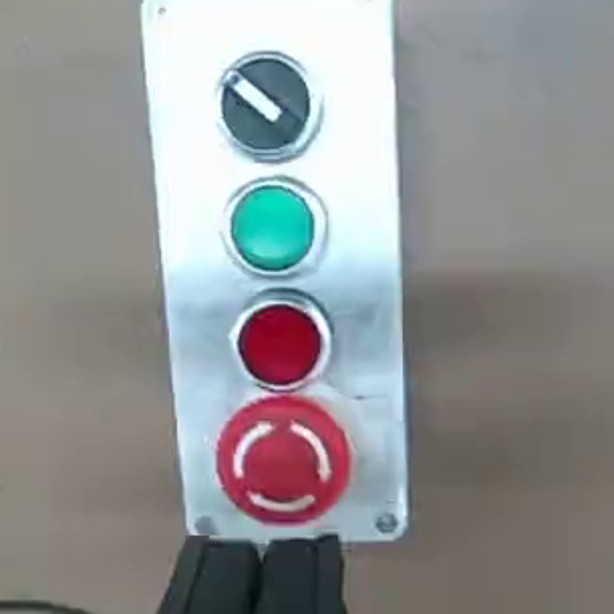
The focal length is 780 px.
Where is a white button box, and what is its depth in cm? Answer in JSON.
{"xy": [276, 246], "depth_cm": 21.8}
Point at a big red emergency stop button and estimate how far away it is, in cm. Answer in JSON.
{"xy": [282, 462], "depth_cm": 22.0}
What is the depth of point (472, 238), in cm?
29.0
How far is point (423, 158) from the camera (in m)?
0.28
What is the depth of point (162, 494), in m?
0.32
